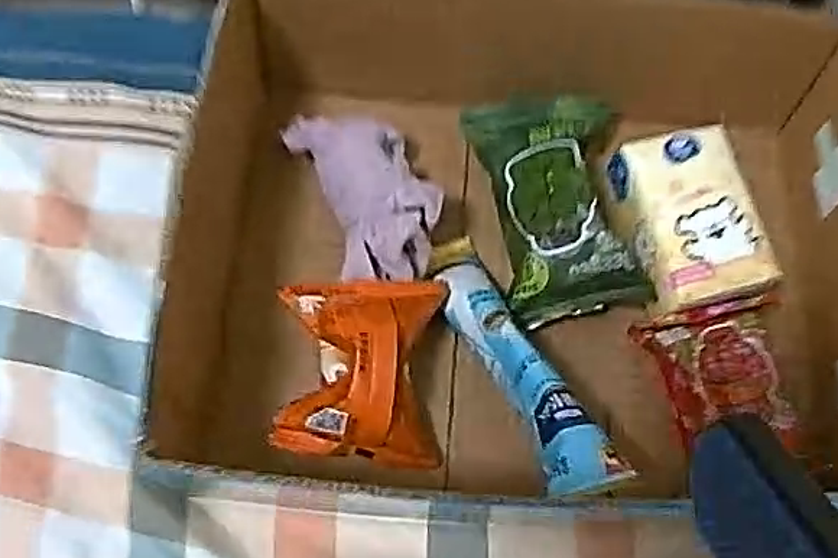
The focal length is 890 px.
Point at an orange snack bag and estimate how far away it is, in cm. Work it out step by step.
Location: (366, 412)
Edges: (356, 455), (357, 282)
Size in pixels = sqrt((357 - 356)^2 + (455 - 282)^2) = 173 px
Actual size ≈ 7.9 cm
Depth = focal length * actual size / size in pixels = 890 * 7.9 / 173 = 40.6 cm
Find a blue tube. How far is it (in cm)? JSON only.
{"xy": [575, 451], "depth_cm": 34.6}
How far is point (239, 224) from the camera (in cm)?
46.6
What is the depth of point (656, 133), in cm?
49.9
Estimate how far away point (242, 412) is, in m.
0.423
